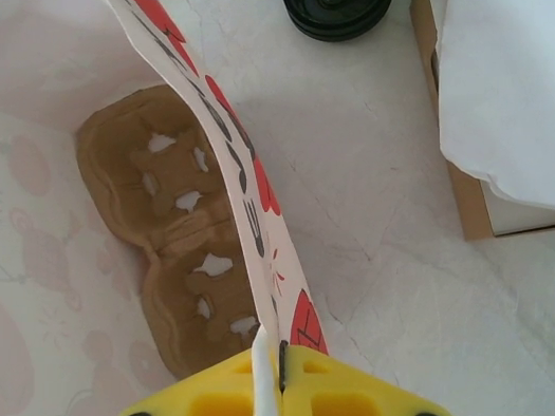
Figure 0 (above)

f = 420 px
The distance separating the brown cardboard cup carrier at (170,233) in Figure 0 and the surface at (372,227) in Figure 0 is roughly 159 mm.
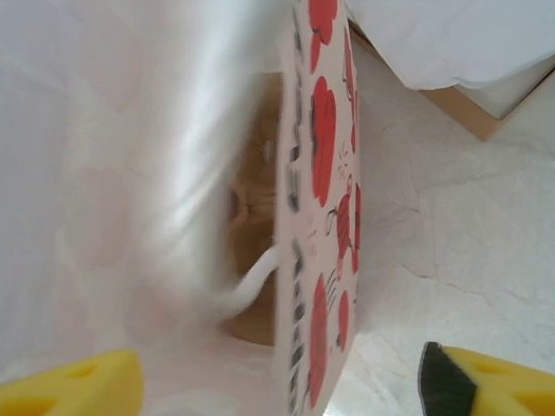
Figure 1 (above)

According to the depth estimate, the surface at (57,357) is 190 mm from the camera.
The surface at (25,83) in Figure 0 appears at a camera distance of 245 mm.
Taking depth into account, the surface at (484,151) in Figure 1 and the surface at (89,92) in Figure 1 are 289 mm apart.
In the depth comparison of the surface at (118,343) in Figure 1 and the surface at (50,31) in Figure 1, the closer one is the surface at (50,31) in Figure 1.
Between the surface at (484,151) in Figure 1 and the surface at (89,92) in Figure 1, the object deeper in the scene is the surface at (484,151) in Figure 1.
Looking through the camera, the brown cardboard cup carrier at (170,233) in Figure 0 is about 314 mm away.
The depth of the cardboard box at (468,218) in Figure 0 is 306 mm.
